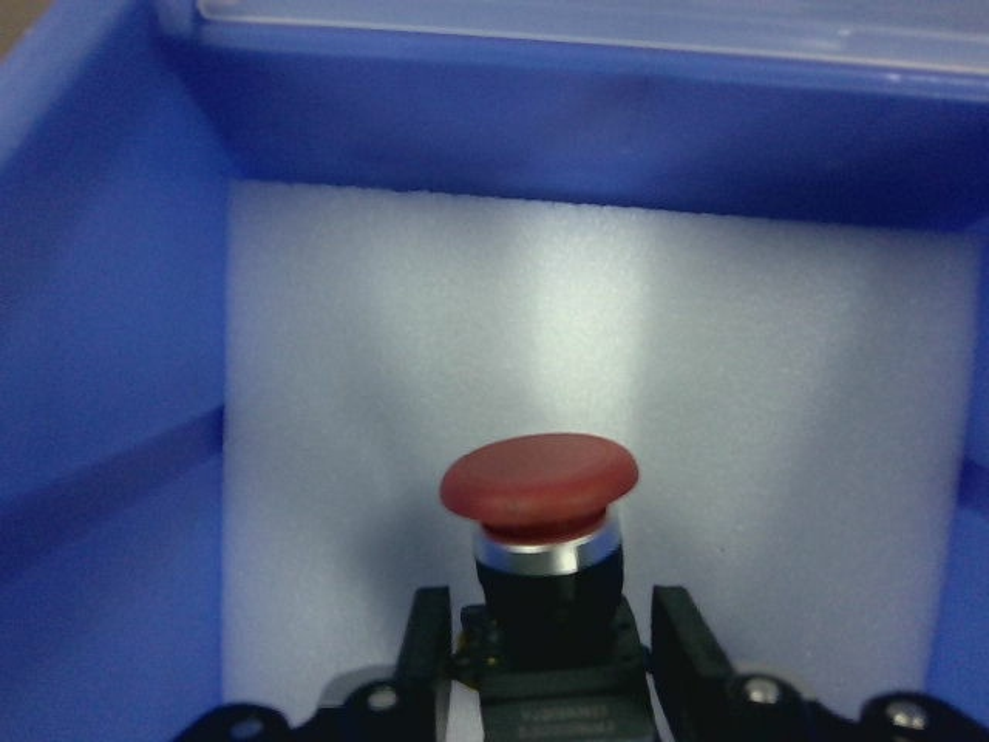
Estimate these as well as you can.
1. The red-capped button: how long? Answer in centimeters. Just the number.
3.7
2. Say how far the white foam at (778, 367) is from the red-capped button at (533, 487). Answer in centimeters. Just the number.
7.3
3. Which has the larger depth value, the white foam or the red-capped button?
white foam
